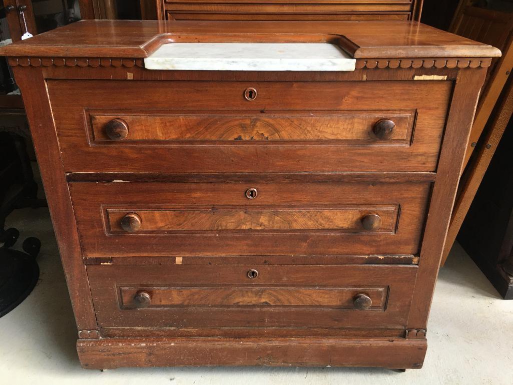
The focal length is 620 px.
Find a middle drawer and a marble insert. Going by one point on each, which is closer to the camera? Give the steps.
Middle drawer: pixel (249, 218), depth ~ 147.1 cm
Marble insert: pixel (250, 58), depth ~ 128.9 cm
Compare the depths: 128.9 < 147.1
Answer: marble insert
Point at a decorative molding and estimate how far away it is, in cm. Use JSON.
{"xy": [360, 63], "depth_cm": 130.9}
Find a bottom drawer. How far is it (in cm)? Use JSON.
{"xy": [250, 296], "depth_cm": 156.7}
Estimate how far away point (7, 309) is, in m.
1.845
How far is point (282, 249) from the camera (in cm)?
150.8
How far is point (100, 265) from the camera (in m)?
1.517
